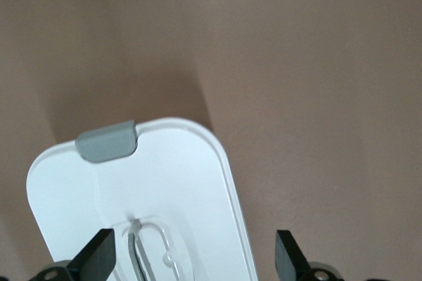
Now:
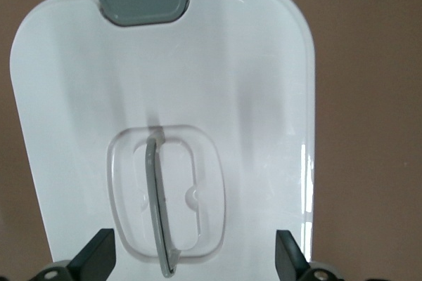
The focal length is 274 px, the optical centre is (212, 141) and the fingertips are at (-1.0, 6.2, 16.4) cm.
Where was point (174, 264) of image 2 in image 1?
out of view
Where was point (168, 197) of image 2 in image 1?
[151, 262]
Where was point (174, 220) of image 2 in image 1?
[158, 275]
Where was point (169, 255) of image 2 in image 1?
out of view
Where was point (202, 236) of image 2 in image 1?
out of view
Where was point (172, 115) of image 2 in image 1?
[142, 211]
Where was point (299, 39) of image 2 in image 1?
[213, 153]
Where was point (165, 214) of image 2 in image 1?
[151, 273]
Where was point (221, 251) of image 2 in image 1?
out of view
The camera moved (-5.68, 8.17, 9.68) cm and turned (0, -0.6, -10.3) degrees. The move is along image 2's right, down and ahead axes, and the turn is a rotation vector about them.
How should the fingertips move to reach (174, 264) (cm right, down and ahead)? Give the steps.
Match in image 1: out of view, so can't triangulate
Estimated depth ≈ 23.2 cm
Right of the camera = (x - centre x) × depth / focal length = (174 - 212) × 23.2 / 274 = -3.2 cm
Down from the camera = (y - centre y) × depth / focal length = (264 - 141) × 23.2 / 274 = 10.4 cm
From the fingertips = (right, down, depth) - fingertips = (-3.2, 10.4, 23.2) - (-1.0, 6.2, 16.4) = (-2.2, 4.2, 6.8) cm
Between the fingers? no
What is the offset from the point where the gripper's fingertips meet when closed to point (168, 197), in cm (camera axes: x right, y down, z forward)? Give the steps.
Match in image 1: (151, 262)
Lens distortion: small
With the camera's turn undone = (151, 262) rotated by (0, 0.6, 10.3) degrees = (133, 249)
Parallax in y = 249 - 197 = 52 px
Pixels from centre = 249 - 141 = 108 px
Depth = (focal length × move down - pixels from centre × move ahead) / parallax = (274 × 8.17 - 108 × 9.68) / 52 = (2238.58 - 1045.44) / 52 = 1193.14 / 52 = 22.9 cm
Right of the camera = (x - centre x) × depth / focal length = (168 - 212) × 22.9 / 274 = -3.7 cm
Down from the camera = (y - centre y) × depth / focal length = (197 - 141) × 22.9 / 274 = 4.7 cm
From the fingertips = (right, down, depth) - fingertips = (-3.7, 4.7, 22.9) - (-1.0, 6.2, 16.4) = (-2.7, -1.5, 6.5) cm
Between the fingers? no
